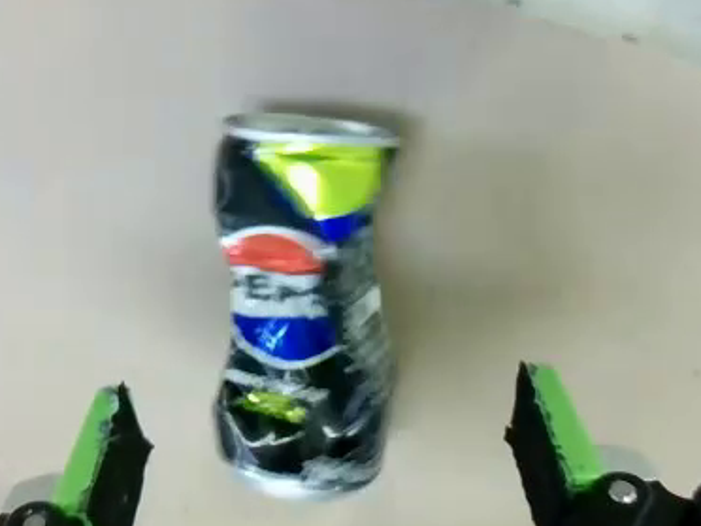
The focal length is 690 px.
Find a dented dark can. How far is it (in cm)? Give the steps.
Position in the image: (304, 313)
Edges: (230, 303), (383, 306)
Size in pixels = √((383 - 230)² + (306 - 303)²) = 153 px
Physical size ≈ 4.4 cm
Depth = focal length × physical size / size in pixels = 690 × 4.4 / 153 = 19.8 cm
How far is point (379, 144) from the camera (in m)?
0.18
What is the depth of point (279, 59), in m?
0.21
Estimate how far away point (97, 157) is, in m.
0.23
